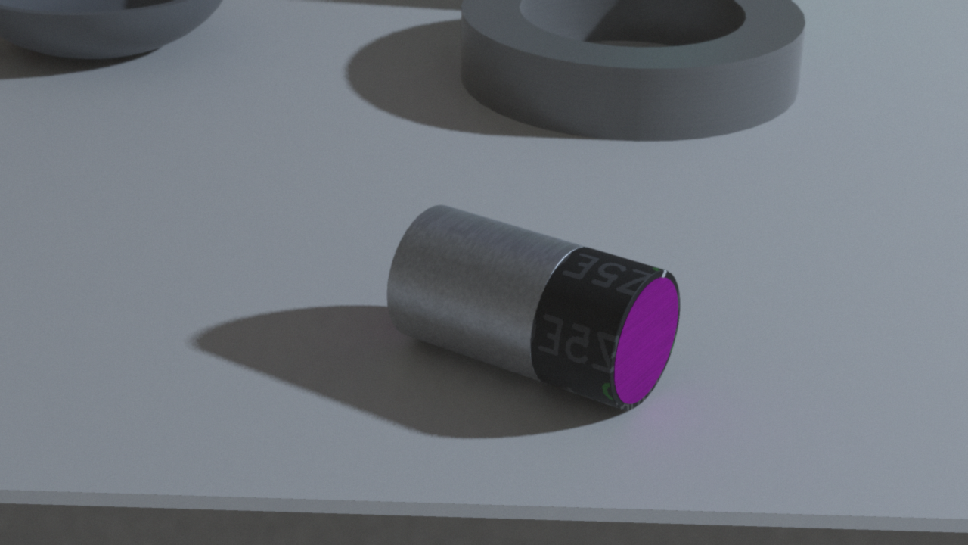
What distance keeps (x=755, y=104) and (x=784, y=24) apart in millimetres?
37

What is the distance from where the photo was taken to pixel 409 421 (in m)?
0.38

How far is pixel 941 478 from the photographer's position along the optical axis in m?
0.37

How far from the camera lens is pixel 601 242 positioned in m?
0.47

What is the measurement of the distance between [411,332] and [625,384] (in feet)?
0.18

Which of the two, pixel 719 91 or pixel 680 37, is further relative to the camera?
pixel 680 37

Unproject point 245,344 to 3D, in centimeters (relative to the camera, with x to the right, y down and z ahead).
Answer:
(-5.8, 1.7, 41.3)

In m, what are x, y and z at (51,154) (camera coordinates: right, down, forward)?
(-0.131, -0.036, 0.515)

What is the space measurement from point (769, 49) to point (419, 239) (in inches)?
7.39

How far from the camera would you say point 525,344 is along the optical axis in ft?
1.26

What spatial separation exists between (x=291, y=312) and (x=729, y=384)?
11.1 cm

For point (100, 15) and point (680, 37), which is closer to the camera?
point (100, 15)

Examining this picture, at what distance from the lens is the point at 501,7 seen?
1.880 ft

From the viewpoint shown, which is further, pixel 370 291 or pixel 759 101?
pixel 759 101

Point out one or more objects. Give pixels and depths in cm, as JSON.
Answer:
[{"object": "battery", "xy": [535, 305], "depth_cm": 38.0}]

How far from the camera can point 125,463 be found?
14.40 inches

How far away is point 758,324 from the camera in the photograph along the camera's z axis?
42.7 cm

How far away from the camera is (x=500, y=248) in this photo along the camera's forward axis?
39.0 centimetres
